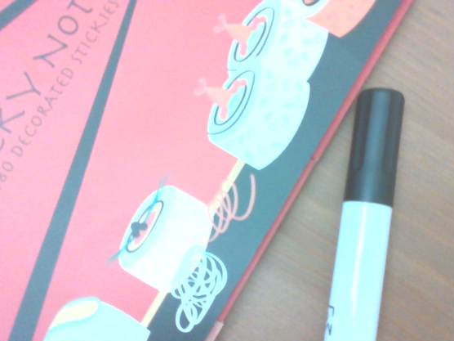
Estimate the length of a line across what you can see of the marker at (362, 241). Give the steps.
Real size ≈ 1.4 cm
Endpoints: (338, 238), (387, 245)
Size in the image = √((387 − 338)² + (245 − 238)²) = 49 px
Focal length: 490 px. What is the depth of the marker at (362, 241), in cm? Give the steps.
Depth = focal length × real size / size in the image = 490 × 1.4 / 49 = 14.0 cm
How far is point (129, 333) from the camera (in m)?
0.140
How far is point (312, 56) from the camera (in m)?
0.147
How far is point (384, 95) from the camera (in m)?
0.146
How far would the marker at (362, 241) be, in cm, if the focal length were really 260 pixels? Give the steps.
Depth = focal length × real size / size in the image = 260 × 1.4 / 49 = 7.4 cm
